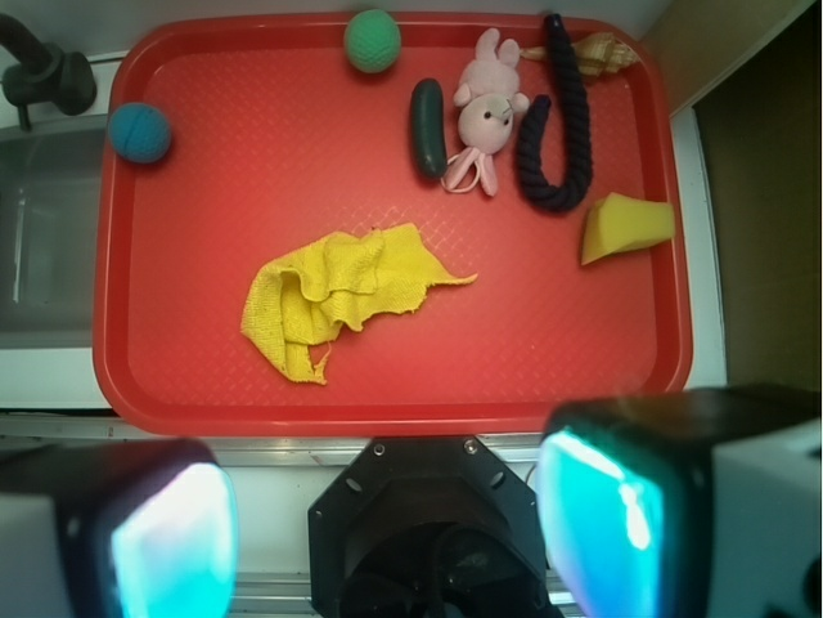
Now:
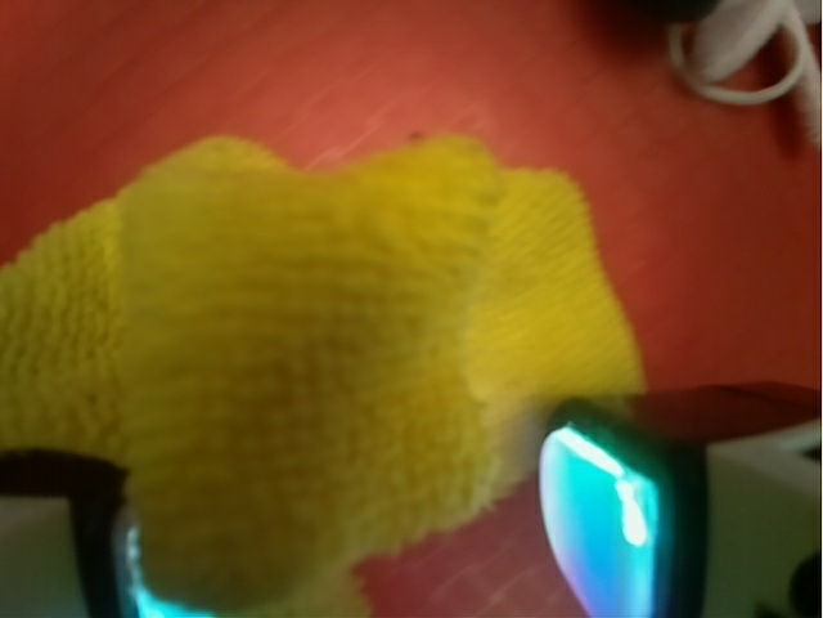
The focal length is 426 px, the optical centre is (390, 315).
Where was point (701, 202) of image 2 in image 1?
[454, 219]
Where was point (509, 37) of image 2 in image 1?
[398, 188]
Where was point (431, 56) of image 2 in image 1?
[380, 196]
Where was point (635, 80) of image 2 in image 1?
[432, 192]
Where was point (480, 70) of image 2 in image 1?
[392, 197]
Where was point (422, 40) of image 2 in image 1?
[378, 193]
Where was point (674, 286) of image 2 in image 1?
[450, 240]
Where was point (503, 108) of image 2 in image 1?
[399, 205]
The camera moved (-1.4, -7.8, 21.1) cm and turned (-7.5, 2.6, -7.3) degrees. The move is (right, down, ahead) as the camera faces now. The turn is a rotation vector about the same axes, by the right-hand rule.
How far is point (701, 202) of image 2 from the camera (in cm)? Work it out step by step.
Match in image 1: (454, 219)
Lens distortion: too large to triangulate
Depth: about 7.1 cm
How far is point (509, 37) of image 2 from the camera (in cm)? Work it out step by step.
Match in image 1: (398, 188)
Lens distortion: too large to triangulate
Depth: about 6.7 cm
